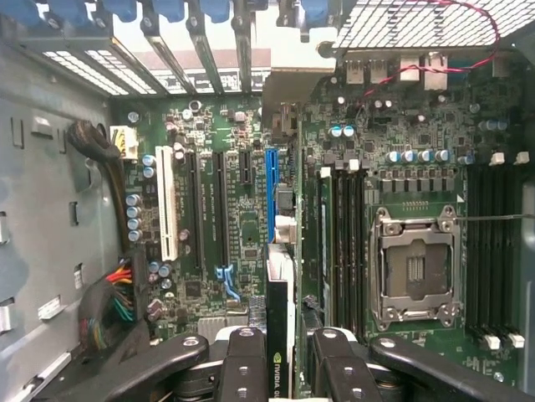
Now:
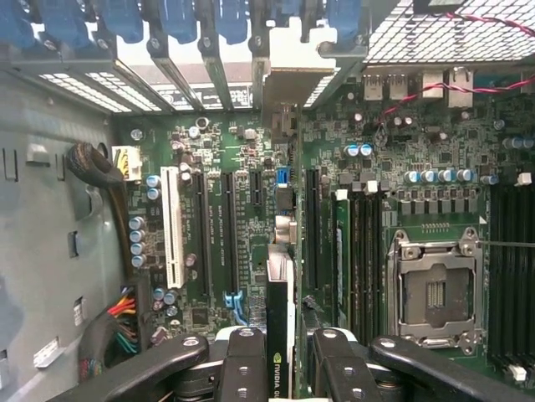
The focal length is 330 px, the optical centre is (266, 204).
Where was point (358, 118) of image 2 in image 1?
[341, 101]
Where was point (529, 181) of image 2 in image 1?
[502, 160]
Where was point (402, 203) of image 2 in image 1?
[383, 182]
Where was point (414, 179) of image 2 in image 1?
[394, 159]
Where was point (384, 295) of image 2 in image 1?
[367, 269]
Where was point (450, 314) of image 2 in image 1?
[429, 287]
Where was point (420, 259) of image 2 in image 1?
[401, 234]
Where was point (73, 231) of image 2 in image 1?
[74, 201]
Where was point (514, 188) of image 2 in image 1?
[489, 168]
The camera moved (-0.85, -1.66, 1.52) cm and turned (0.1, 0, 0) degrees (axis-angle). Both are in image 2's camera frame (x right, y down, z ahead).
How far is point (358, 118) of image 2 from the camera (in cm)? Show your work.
Match in image 1: (341, 101)
Lens distortion: small
Without the rotation = (341, 101) rotated by (-0.1, 0, 0) degrees = (341, 102)
Disparity in x = 341 − 358 = -17 px
Pixels from centre = 341 − 266 = 75 px
Depth = (focal length × move right − pixels from centre × move ahead) ÷ disparity = (330 × (-0.85) − 75 × 1.52) ÷ (-17) = (-280.5 − 114) ÷ (-17) = -394.5 ÷ (-17) = 23.2 cm
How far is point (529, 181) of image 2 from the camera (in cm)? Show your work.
Match in image 1: (502, 160)
Lens distortion: small
Without the rotation = (502, 160) rotated by (-0.1, 0, 0) degrees = (502, 161)
Disparity in x = 502 − 529 = -27 px
Pixels from centre = 502 − 266 = 236 px
Depth = (focal length × move right − pixels from centre × move ahead) ÷ disparity = (330 × (-0.85) − 236 × 1.52) ÷ (-27) = (-280.5 − 358.72) ÷ (-27) = -639.22 ÷ (-27) = 23.7 cm
